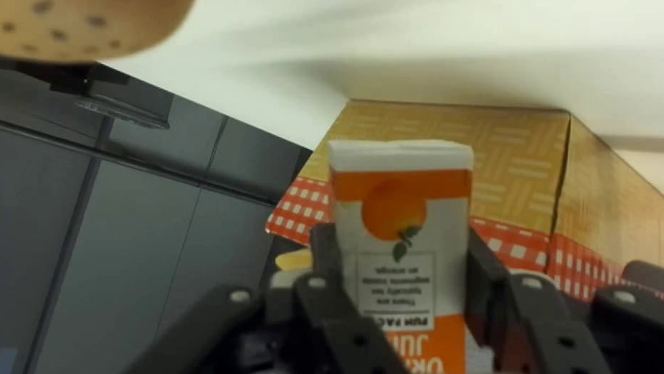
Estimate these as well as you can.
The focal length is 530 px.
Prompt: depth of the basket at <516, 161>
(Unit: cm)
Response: 25.2 centimetres

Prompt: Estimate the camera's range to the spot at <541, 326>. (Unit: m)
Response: 0.104 metres

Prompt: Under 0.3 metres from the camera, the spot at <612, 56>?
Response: yep

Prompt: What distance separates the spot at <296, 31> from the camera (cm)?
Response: 24.2 centimetres

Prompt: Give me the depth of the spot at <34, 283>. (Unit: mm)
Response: 2332 millimetres

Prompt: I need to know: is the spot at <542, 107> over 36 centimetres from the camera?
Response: nope

